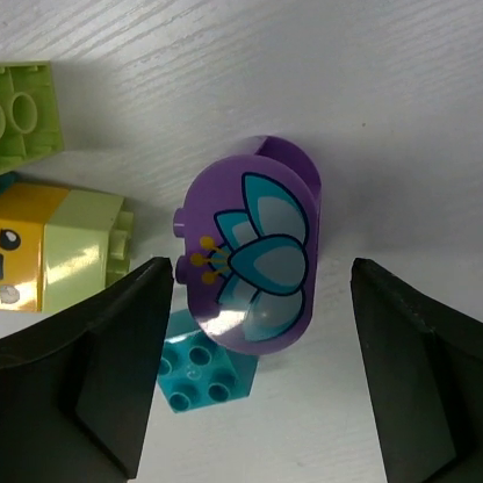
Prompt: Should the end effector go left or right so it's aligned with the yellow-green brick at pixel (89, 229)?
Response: Left

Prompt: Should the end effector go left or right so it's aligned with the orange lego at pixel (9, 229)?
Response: Left

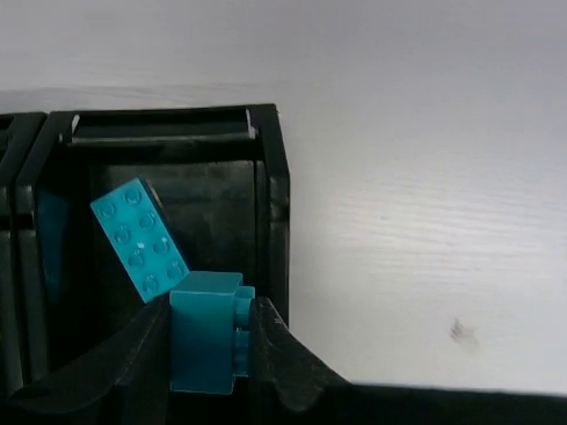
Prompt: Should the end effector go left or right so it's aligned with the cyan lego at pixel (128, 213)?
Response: Left

